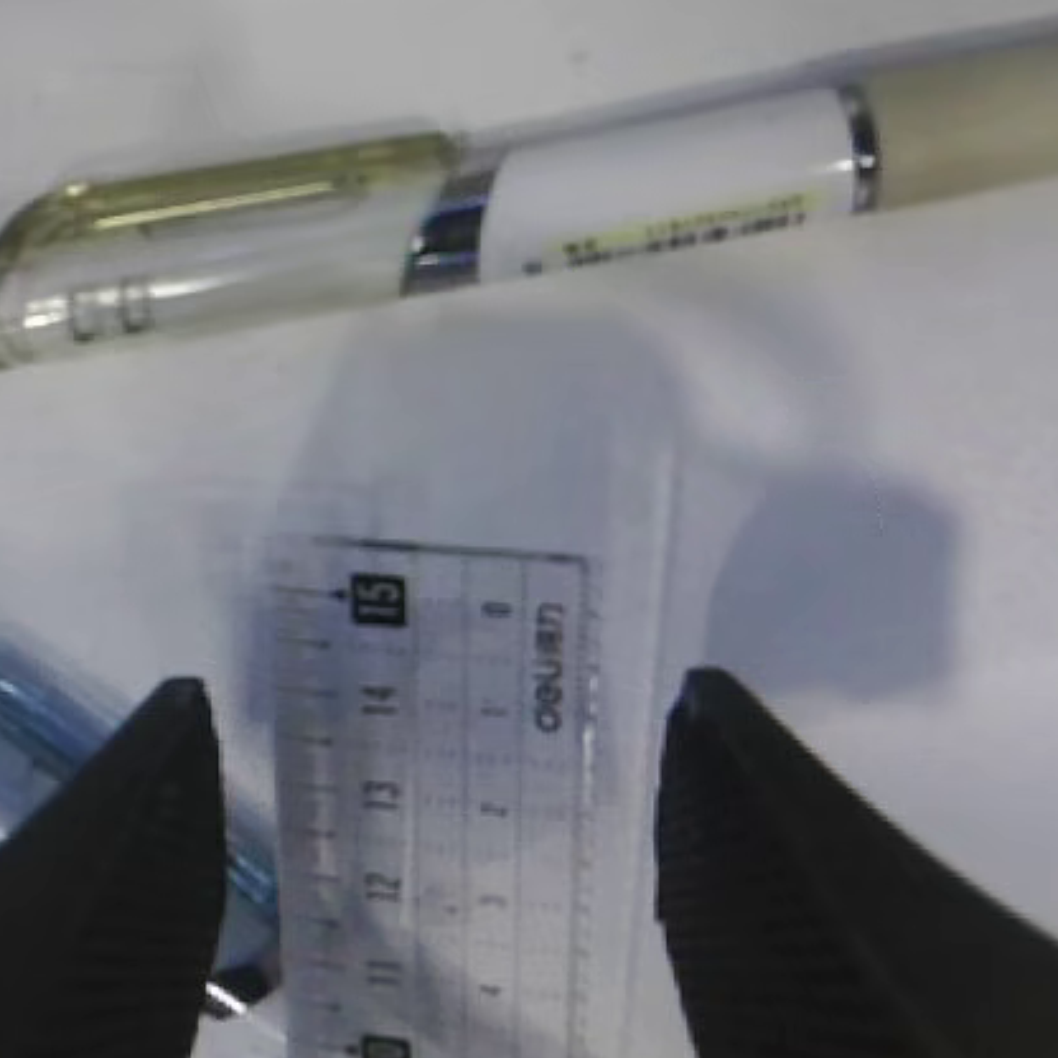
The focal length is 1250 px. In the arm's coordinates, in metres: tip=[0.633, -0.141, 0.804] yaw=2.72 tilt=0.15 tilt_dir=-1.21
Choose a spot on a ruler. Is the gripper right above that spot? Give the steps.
Ruler: pixel (453, 827)
Going straight down, the gripper lands at: (430, 708)
Gap right in the picture: about 0.003 m
Gap up in the picture: about -0.010 m
Picture right, in the arm's axes = (cos(yaw), sin(yaw)) = (cos(2.72), sin(2.72)) = (-0.912, 0.409)
Picture up, in the arm's axes = (-sin(yaw), cos(yaw)) = (-0.409, -0.912)
Move = gap right * picture right + gap up * picture up = 0.003 * (-0.912, 0.409) + (-0.010) * (-0.409, -0.912) = (0.001, 0.010) m
Target = tip + move = (0.633, -0.141) + (0.001, 0.010) = (0.634, -0.131) m
Distance to move = sqrt(0.001^2 + 0.010^2) = 0.010 m
Lined up (within 0.02 m)? 0.010 < 0.02, so yes
